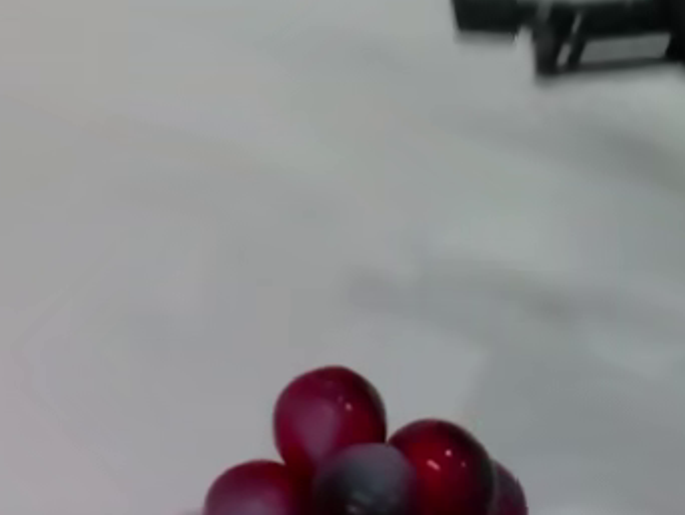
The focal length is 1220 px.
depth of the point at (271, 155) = 47.6 centimetres
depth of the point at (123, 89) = 50.1 centimetres
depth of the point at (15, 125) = 49.1 centimetres
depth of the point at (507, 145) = 47.4 centimetres
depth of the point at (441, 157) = 47.2 centimetres
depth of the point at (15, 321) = 43.2 centimetres
